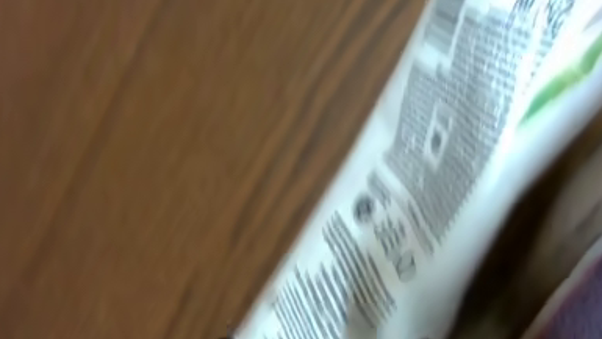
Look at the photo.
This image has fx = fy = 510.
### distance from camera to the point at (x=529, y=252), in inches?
5.5 in

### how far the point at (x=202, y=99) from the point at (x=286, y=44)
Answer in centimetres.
4.5 cm

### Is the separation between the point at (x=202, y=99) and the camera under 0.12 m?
Nope

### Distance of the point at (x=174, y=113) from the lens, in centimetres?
21.5 cm

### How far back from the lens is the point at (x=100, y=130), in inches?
9.5 in

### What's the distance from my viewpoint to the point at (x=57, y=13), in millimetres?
258 mm

